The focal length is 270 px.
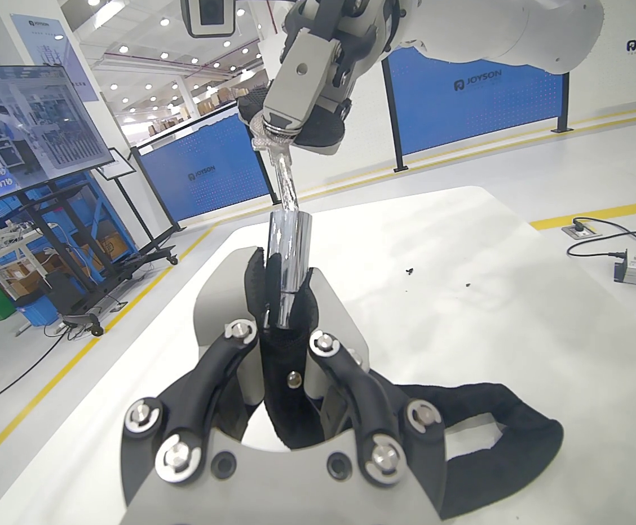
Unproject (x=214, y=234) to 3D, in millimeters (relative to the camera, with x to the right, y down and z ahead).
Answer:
(-1147, -310, 2910)

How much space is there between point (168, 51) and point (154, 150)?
236.8 centimetres

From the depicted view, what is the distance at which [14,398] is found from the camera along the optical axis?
1.261 meters

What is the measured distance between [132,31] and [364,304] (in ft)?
16.534

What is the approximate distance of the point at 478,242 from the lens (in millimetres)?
421

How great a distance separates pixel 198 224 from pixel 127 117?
1739 millimetres

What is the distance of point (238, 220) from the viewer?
10.163 ft

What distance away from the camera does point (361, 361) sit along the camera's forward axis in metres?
0.088

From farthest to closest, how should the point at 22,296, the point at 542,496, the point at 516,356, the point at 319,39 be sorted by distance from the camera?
the point at 22,296 > the point at 516,356 > the point at 542,496 > the point at 319,39

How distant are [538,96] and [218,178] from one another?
3.249 meters

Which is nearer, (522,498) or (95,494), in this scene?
(522,498)

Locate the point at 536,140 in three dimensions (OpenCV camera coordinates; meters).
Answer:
(1.977, -1.102, 2.589)

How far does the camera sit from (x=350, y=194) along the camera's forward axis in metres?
2.780

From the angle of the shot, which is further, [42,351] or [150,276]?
[150,276]

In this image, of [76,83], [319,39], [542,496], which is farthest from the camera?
[76,83]

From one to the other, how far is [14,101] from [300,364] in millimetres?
2677

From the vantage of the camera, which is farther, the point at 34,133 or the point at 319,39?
the point at 34,133

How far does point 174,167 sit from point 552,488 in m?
3.798

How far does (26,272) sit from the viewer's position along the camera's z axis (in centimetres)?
215.2

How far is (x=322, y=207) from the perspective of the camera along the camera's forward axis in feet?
8.734

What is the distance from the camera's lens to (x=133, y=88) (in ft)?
12.206

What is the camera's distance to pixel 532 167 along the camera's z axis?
212.5 centimetres

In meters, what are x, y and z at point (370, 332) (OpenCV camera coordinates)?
(0.059, 0.079, 0.309)
